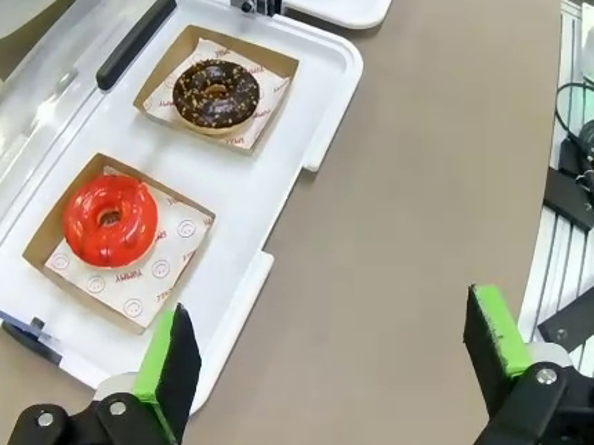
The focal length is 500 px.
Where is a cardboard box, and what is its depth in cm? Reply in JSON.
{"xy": [279, 64], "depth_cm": 56.6}
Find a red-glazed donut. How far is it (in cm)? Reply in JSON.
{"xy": [111, 217], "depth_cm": 45.4}
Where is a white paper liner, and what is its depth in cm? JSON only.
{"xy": [159, 102], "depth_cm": 54.4}
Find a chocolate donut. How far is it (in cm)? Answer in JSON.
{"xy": [214, 93], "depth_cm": 52.7}
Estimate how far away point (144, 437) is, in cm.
8.6
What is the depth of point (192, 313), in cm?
43.8
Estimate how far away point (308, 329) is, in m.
0.442
